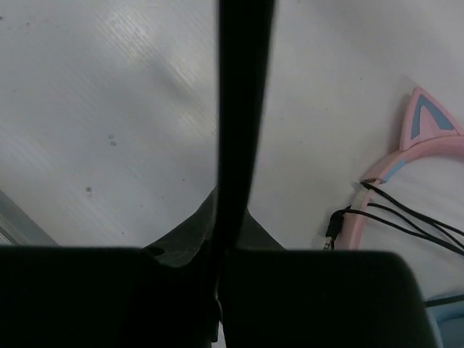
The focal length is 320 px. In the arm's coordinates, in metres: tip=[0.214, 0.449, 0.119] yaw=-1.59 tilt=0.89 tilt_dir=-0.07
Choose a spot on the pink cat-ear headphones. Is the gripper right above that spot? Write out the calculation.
Pink cat-ear headphones: at (430, 133)
Spot straight below the gripper: (223, 179)
Error right in the picture ≈ 0.155 m
Error up in the picture ≈ 0.036 m
Picture right, in the arm's axes = (cos(yaw), sin(yaw)) = (cos(-1.59), sin(-1.59)) = (-0.019, -1.000)
Picture up, in the arm's axes = (-sin(yaw), cos(yaw)) = (1.000, -0.019)
Move = error right · picture right + error up · picture up = 0.155 · (-0.019, -1.000) + 0.036 · (1.000, -0.019) = (0.033, -0.156) m
Target = tip + move = (0.214, 0.449) + (0.033, -0.156) = (0.247, 0.293) m
Length of the move = √(0.033² + (-0.156)²) = 0.159 m
Lined up (within 0.02 m)? 0.159 ≥ 0.02, so no
